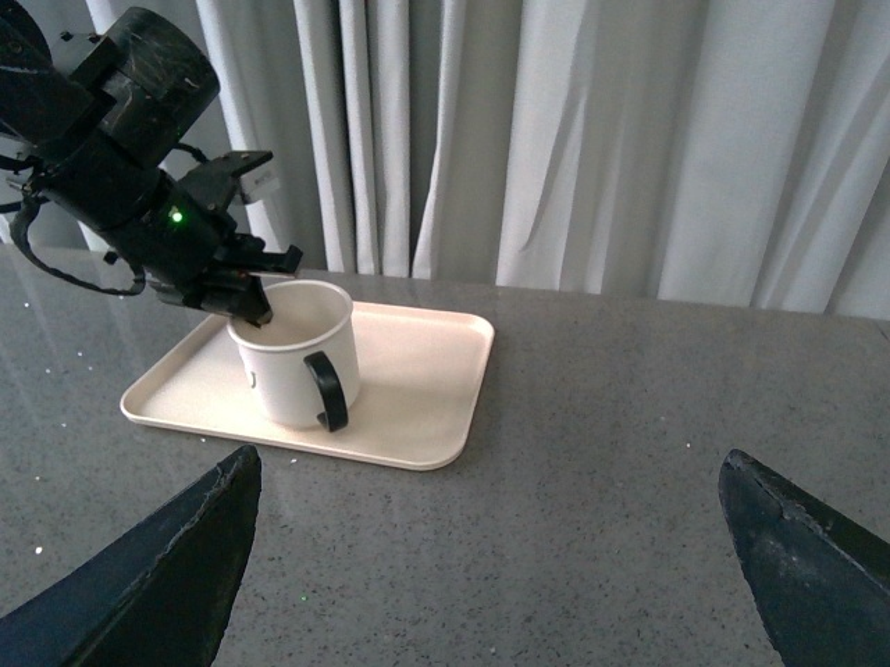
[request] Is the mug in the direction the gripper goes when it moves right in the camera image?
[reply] No
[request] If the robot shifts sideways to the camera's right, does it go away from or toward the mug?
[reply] Away from
